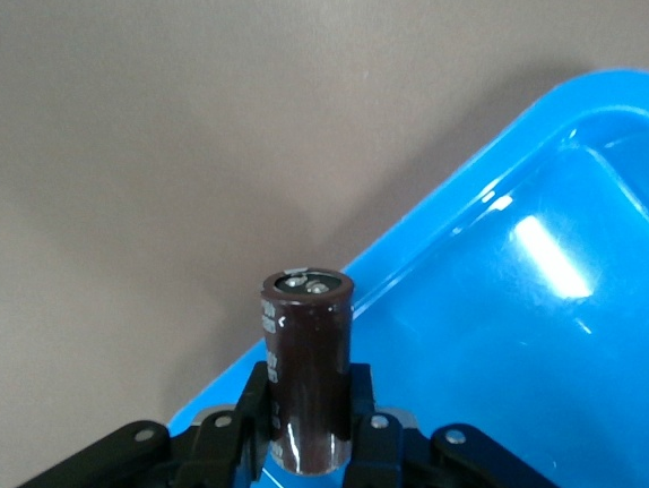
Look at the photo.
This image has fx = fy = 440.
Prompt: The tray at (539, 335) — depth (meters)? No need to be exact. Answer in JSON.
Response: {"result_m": 0.19}

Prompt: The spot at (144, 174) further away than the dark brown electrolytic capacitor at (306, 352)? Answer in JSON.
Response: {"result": true}

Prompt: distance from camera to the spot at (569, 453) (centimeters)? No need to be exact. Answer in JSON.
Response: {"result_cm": 20}

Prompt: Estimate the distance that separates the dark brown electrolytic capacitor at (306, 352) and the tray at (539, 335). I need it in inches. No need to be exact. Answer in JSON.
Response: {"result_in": 5}

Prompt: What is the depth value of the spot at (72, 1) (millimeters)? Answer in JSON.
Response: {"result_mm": 193}

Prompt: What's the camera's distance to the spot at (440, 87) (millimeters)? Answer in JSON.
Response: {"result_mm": 180}

